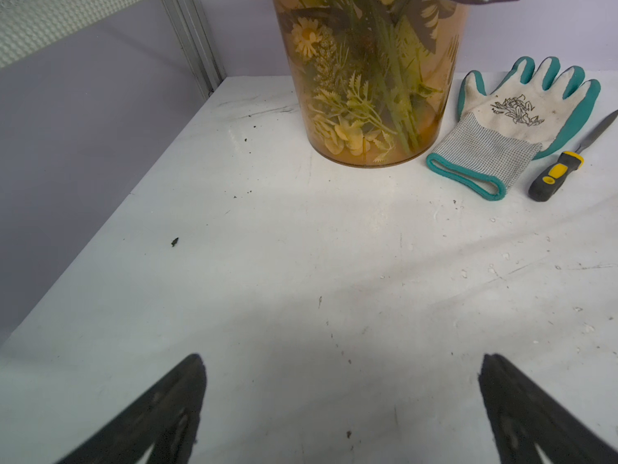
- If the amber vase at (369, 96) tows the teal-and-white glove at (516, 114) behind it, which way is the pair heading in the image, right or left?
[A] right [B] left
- B
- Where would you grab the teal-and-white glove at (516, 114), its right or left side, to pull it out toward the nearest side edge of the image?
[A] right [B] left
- A
